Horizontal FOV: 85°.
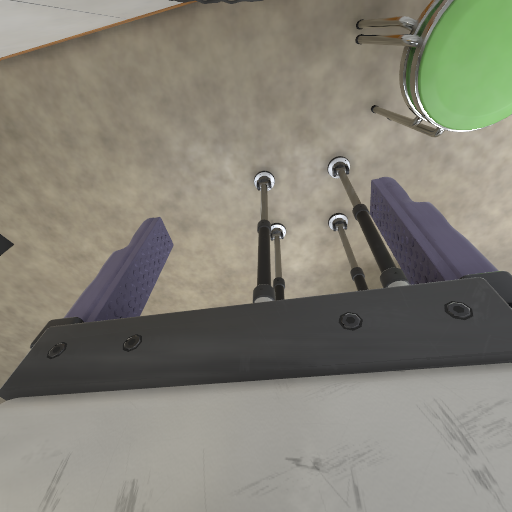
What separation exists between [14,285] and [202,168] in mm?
1531

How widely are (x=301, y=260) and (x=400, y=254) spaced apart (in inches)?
58.35

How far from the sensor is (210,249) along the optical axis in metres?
1.56

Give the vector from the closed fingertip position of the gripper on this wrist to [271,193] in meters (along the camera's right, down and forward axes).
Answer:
(0.071, -0.278, 1.187)

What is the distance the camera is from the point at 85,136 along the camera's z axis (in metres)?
1.21

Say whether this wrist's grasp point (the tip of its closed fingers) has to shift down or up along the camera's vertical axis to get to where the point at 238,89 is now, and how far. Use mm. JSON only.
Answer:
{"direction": "up", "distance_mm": 623}

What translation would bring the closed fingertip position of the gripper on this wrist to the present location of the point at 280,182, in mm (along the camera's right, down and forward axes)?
(111, -321, 1152)

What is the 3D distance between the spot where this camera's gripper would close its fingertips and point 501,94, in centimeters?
82.1

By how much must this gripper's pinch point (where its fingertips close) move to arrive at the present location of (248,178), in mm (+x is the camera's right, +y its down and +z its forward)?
(-39, -339, 1146)

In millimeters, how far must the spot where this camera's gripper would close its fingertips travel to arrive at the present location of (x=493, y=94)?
809

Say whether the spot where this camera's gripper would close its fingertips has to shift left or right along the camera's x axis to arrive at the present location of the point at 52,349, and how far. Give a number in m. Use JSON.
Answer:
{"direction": "left", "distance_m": 0.055}

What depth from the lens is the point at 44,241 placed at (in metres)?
1.57

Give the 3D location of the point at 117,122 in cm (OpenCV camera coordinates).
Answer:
(-58.2, -56.1, 117.2)

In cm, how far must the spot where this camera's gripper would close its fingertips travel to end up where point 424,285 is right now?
10.0

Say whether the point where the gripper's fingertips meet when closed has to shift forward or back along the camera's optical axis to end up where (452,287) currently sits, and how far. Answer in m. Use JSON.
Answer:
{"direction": "back", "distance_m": 0.091}

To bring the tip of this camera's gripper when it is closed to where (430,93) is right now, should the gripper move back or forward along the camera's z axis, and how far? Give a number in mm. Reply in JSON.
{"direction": "forward", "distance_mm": 496}

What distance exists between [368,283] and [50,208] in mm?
1794

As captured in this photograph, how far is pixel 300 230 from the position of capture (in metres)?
1.46

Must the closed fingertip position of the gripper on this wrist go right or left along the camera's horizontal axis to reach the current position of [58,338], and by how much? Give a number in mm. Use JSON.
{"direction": "left", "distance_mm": 56}

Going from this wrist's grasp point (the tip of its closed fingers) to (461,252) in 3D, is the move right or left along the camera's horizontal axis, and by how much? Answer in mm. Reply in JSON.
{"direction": "right", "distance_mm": 58}
